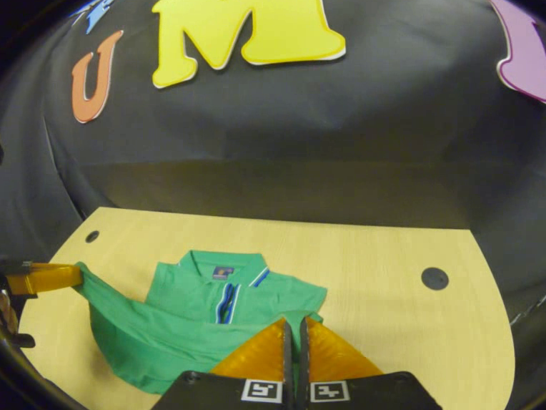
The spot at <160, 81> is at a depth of 336 mm.
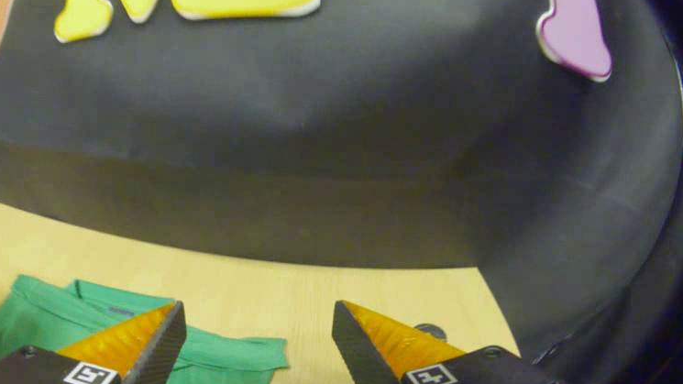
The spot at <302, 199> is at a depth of 319 mm.
